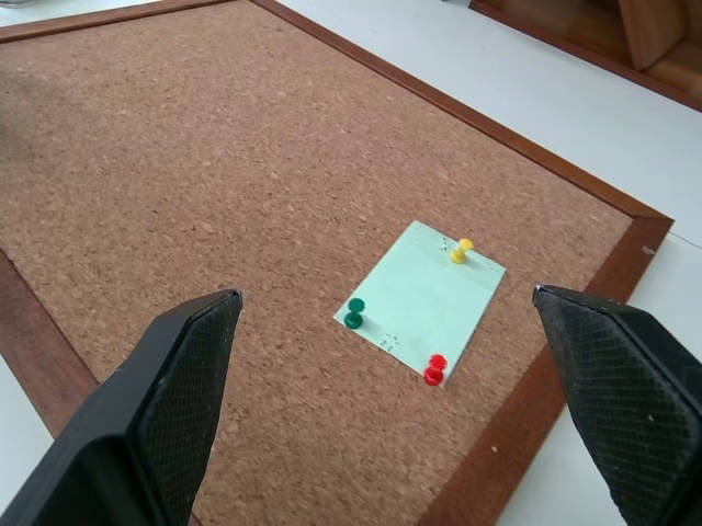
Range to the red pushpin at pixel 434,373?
approximately 6.3 in
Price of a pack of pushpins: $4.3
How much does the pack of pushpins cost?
$4.3
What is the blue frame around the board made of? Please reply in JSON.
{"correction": "The frame is brown, not blue", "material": "it looks like wood"}
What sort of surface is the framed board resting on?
It is resting on a white surface.
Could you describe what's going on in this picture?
A framed cork board lies on a white surface, with a pale green piece of paper held on it by yellow, green and red pushpins. Two dark gripper fingers reach in from the bottom corners, and part of a wooden object shows at the top right.
